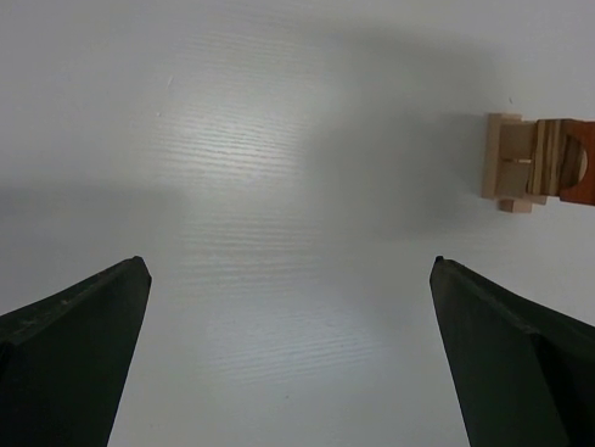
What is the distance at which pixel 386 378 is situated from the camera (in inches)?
16.09

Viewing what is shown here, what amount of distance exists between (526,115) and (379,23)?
0.173 metres

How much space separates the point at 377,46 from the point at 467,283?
0.280 metres

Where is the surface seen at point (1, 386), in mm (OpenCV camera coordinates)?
(-49, 27, 80)

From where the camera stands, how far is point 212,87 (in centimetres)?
30.9

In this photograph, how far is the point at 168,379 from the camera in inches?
13.05

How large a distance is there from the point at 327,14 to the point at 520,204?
23.9cm

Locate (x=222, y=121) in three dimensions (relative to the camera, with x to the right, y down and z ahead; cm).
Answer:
(-5.0, -6.8, 31.6)

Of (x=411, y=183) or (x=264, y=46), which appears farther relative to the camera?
(x=411, y=183)

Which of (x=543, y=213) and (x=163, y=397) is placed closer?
(x=163, y=397)

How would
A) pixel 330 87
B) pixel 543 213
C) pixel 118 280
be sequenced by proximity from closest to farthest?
pixel 118 280 < pixel 330 87 < pixel 543 213

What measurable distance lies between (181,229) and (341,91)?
0.151 metres

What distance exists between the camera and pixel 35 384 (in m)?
0.090

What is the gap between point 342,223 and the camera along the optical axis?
366 millimetres

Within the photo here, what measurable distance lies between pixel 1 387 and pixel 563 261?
1.676ft

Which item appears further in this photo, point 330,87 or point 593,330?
point 330,87

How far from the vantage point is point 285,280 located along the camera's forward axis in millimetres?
355

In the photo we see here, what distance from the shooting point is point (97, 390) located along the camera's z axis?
11.5 cm

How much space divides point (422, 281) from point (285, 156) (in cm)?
16.7

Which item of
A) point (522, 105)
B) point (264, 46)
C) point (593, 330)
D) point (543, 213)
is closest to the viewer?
point (593, 330)

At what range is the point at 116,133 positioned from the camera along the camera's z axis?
29.1 cm

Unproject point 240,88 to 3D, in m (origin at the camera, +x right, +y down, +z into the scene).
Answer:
(-0.038, -0.090, 0.317)

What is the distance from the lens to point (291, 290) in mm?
358
